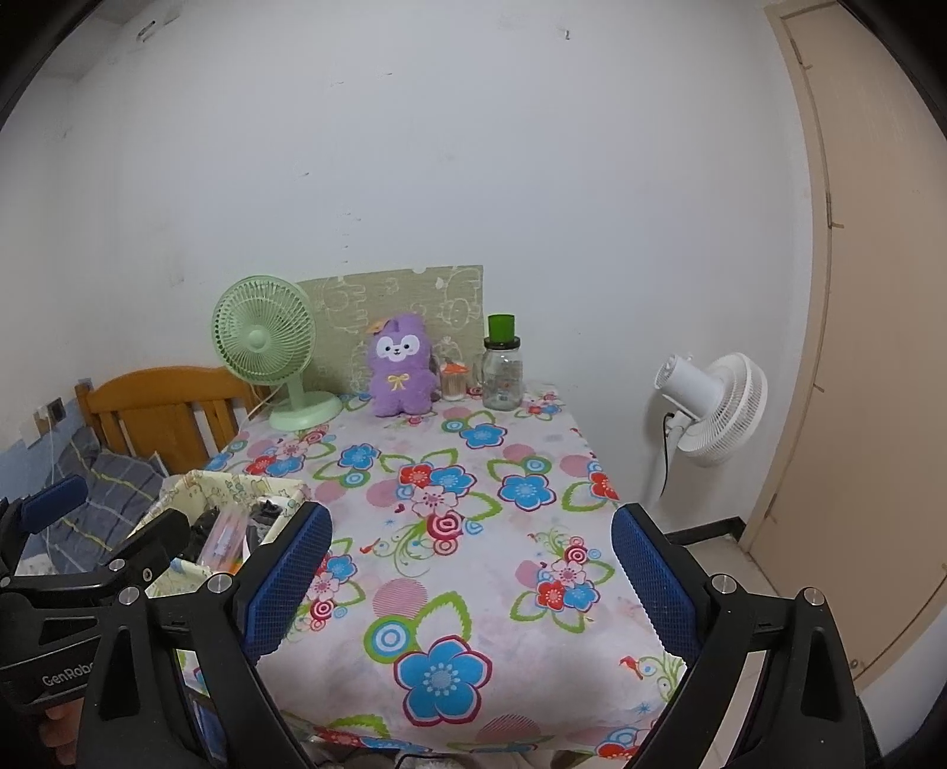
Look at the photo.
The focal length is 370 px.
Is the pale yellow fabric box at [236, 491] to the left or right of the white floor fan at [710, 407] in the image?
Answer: left
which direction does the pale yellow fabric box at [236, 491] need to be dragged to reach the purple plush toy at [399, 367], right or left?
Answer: right
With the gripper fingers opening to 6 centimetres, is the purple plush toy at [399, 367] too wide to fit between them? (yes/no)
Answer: yes
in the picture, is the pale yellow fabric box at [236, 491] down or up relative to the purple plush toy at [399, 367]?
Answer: down
